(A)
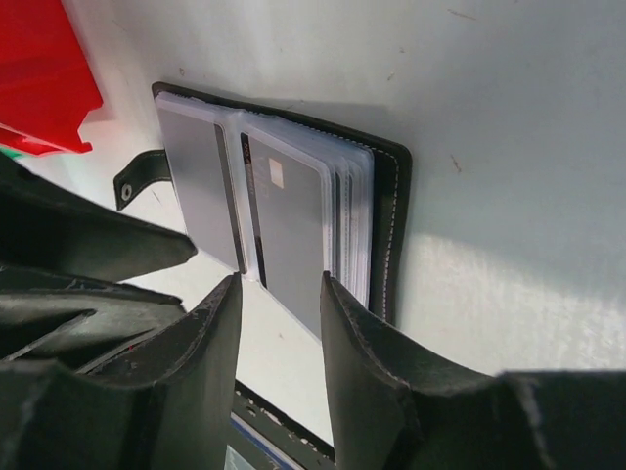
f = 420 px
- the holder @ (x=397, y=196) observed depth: 5.8 inches.
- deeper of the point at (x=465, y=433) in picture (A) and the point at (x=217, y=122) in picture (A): The point at (x=217, y=122) in picture (A).
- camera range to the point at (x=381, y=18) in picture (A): 4.9 inches.
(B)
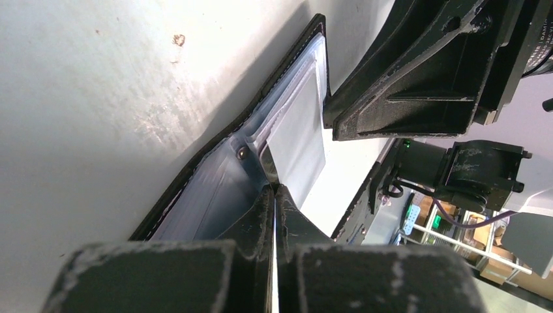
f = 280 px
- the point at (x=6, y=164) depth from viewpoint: 2.6 inches.
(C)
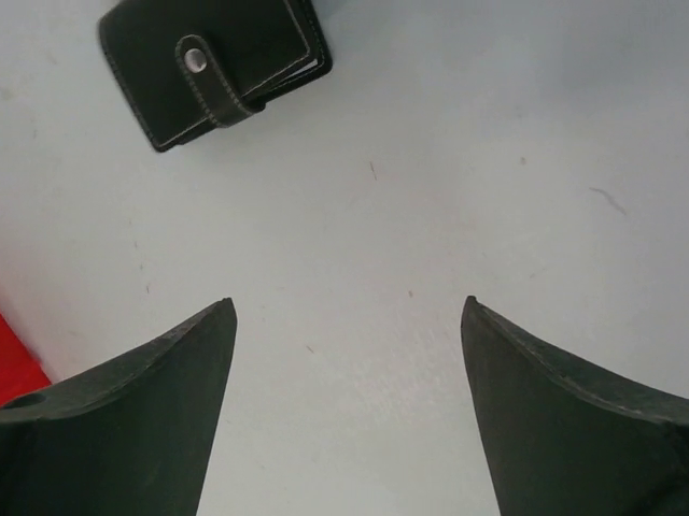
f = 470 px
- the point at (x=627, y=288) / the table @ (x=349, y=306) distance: 5.3 inches.
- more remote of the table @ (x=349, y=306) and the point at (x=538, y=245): The table @ (x=349, y=306).
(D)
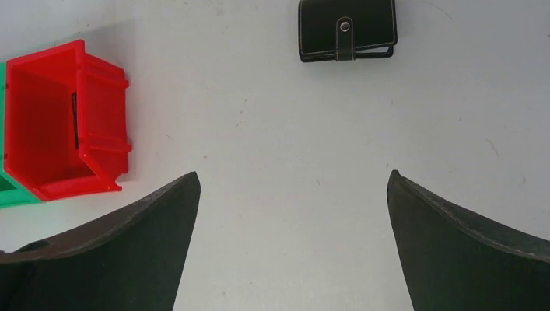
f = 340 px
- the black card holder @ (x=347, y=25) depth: 13.6 inches.
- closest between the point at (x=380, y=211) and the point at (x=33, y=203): The point at (x=380, y=211).
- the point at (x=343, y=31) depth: 13.6 inches.
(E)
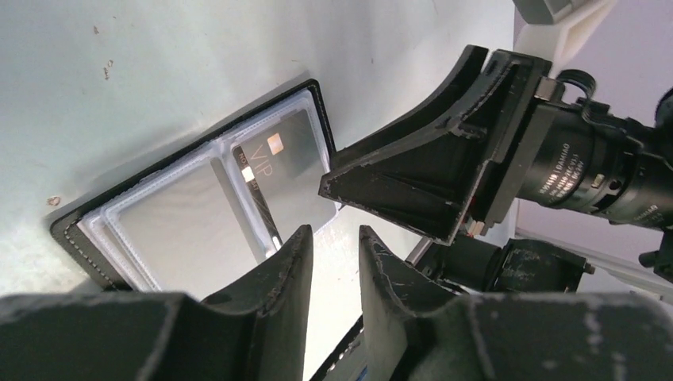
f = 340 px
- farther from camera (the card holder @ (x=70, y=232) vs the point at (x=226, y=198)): The point at (x=226, y=198).
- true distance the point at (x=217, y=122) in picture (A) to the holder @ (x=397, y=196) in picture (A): 3.5 inches.
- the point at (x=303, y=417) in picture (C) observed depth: 11.8 inches.
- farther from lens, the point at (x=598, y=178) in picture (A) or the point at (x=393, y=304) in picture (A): The point at (x=393, y=304) in picture (A).
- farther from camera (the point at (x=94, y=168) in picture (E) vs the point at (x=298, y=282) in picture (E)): The point at (x=94, y=168) in picture (E).
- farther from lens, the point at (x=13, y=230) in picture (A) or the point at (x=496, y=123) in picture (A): The point at (x=13, y=230) in picture (A).
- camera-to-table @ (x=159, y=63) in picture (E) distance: 6.1 inches.
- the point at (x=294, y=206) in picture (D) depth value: 14.8 inches.
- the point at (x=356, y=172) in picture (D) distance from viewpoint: 14.0 inches.
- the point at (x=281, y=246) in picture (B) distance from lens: 2.9 inches.
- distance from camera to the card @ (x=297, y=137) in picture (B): 6.0 inches.
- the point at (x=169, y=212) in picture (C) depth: 11.0 inches.
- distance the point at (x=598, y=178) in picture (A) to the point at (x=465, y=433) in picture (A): 3.7 inches.
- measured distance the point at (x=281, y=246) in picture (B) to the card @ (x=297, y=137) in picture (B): 3.4 inches.
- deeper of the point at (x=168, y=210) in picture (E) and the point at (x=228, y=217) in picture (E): The point at (x=228, y=217) in picture (E).
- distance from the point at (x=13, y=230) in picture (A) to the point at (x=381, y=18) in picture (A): 6.8 inches.
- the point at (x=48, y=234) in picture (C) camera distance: 12.8 inches.
